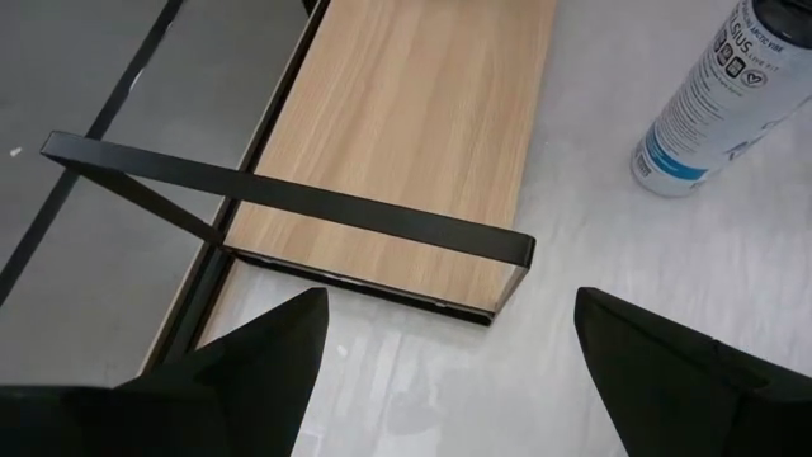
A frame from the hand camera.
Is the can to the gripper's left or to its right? Right, judging by the image.
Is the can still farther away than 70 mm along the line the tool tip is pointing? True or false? true
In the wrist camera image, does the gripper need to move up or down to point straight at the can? Up, in the image.
